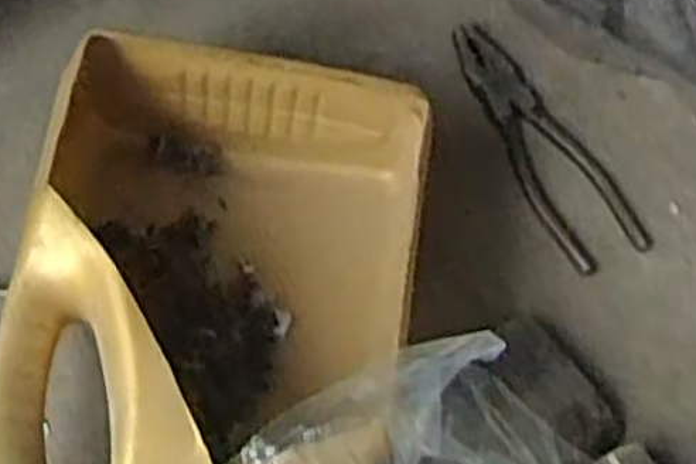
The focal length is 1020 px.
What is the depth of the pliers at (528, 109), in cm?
66.1
